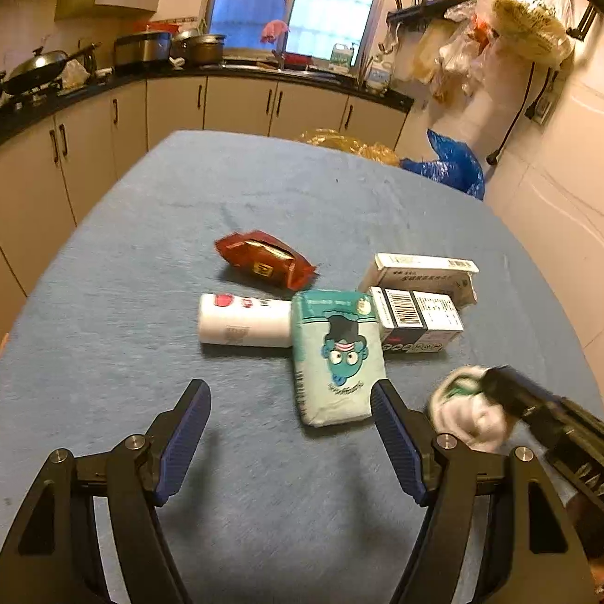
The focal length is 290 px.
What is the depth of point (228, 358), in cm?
17.4
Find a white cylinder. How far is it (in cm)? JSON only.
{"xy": [242, 321], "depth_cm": 16.0}
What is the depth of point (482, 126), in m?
0.65
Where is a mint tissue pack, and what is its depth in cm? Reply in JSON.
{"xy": [335, 356], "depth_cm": 15.1}
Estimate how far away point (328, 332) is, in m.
0.15
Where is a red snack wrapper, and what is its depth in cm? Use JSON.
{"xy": [265, 260], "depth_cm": 19.9}
